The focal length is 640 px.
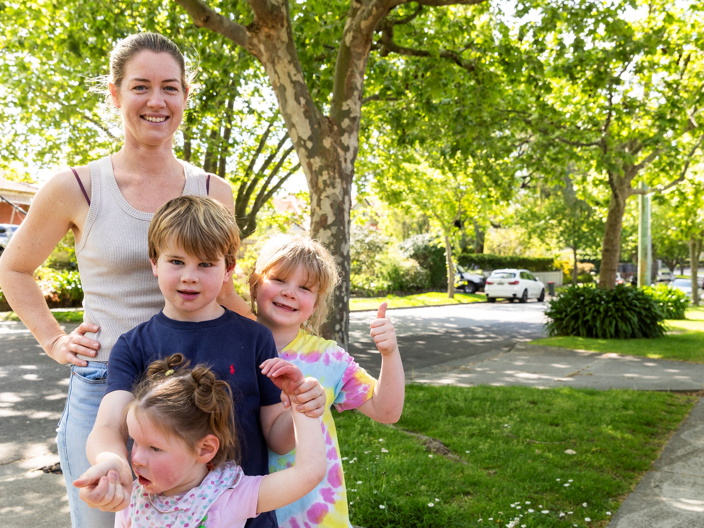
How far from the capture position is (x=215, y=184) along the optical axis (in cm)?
217

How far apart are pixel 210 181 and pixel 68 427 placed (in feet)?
2.99

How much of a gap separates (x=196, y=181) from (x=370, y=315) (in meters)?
16.9

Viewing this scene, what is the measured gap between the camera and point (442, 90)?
27.3 feet

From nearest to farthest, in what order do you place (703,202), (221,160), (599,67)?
(599,67)
(221,160)
(703,202)

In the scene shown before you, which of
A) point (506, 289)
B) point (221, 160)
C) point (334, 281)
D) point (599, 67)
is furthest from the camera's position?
point (506, 289)

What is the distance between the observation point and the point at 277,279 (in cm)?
205

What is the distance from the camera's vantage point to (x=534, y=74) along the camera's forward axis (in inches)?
367

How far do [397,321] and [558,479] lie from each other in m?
12.7

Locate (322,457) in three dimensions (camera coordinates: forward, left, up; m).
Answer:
(1.63, 0.08, -0.50)

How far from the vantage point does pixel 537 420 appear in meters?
6.17

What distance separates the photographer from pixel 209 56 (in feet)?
29.5

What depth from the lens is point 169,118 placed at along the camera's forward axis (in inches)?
78.6

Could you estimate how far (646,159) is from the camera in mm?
13853

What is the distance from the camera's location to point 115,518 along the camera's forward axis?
1.86 meters

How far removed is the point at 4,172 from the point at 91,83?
7.08 meters

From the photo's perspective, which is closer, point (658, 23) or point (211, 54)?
point (211, 54)

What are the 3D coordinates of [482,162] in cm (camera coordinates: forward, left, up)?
(1146, -231, 180)

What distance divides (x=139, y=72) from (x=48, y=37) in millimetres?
9247

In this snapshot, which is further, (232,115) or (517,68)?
(232,115)

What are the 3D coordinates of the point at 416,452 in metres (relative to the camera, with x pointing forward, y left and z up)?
(5.09, -0.52, -1.51)

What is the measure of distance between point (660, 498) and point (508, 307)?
20.6 meters

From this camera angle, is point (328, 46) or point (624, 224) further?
point (624, 224)
